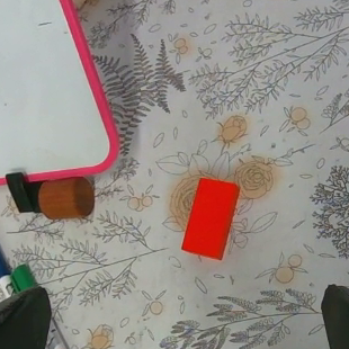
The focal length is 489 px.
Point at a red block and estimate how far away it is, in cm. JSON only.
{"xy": [208, 217], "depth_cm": 31.9}
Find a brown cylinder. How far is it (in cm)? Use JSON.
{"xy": [65, 198], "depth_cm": 34.0}
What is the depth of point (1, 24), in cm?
28.9
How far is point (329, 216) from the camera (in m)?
0.305
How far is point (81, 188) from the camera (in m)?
0.348
